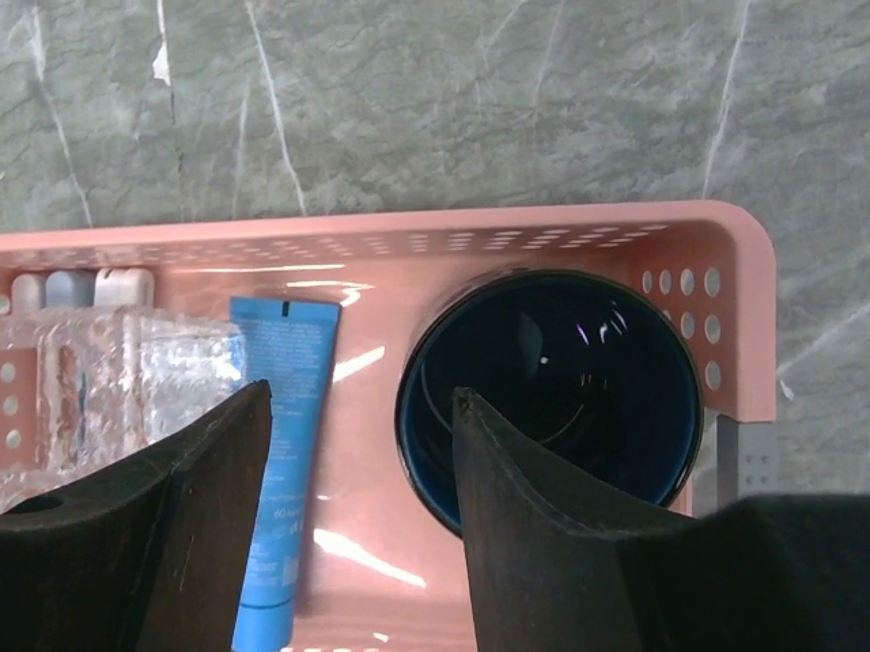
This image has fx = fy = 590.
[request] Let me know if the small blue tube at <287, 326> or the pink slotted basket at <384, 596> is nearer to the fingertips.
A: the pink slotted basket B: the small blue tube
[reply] B
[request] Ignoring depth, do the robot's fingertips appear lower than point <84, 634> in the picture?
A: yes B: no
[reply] B
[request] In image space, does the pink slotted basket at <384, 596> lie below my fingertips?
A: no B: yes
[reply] B
